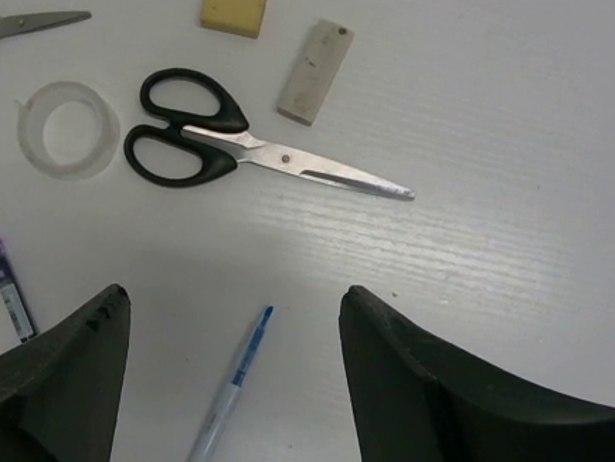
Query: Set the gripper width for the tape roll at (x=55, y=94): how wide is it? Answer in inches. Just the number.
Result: 2.2
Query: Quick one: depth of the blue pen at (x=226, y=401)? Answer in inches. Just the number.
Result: 11.5
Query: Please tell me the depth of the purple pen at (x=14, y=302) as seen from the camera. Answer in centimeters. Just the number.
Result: 29.8
